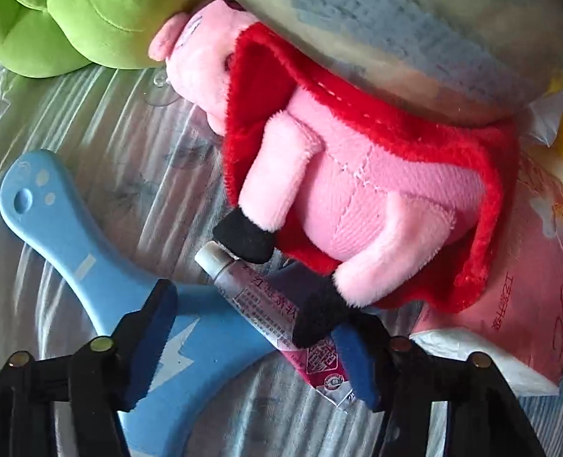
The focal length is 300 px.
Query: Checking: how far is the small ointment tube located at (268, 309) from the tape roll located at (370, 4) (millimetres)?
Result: 102 mm.
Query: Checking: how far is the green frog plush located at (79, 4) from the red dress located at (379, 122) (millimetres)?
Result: 148 mm.
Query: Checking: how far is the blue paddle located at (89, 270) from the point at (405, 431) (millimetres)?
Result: 135 mm.
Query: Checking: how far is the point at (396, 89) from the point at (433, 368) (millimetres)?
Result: 74 mm.
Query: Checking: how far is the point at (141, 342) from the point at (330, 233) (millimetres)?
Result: 64 mm.
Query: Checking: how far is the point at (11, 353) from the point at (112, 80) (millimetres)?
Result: 187 mm.
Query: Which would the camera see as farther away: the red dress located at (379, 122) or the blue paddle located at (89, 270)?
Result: The blue paddle.
